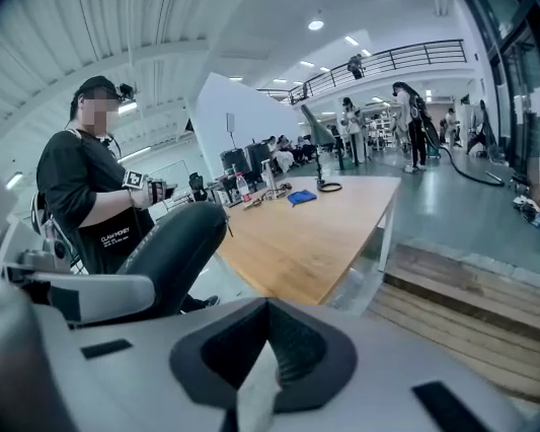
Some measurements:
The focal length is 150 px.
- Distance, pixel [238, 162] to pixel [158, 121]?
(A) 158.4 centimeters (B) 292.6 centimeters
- B
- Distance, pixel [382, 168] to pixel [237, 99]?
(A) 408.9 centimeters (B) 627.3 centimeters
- A
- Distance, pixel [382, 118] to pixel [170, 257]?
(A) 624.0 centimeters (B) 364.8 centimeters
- A
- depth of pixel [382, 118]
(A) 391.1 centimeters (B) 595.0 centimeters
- A
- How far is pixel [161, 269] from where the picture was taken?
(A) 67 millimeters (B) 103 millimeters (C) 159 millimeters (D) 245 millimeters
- B
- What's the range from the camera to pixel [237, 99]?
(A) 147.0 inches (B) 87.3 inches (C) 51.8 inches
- A
